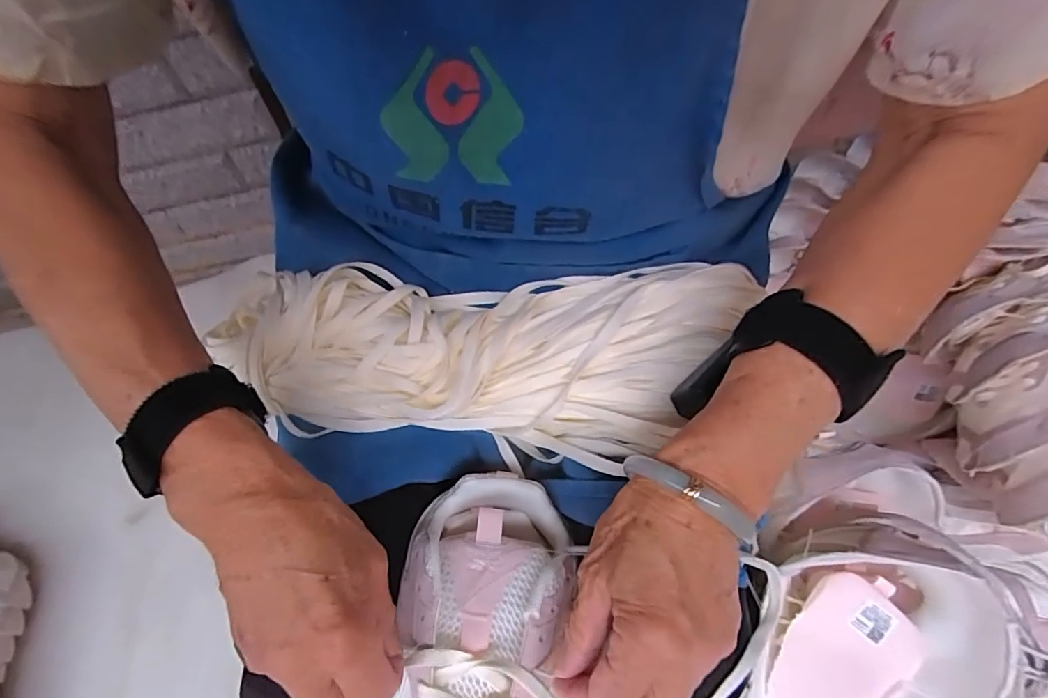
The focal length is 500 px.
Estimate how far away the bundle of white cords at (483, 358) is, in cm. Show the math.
Edge pixels: (204, 340), (723, 340)
Actual size ~ 33.8 cm
Apparent size = 723 - 204 = 519 px
Depth = focal length * actual size / apparent size = 500 * 33.8 / 519 = 32.6 cm
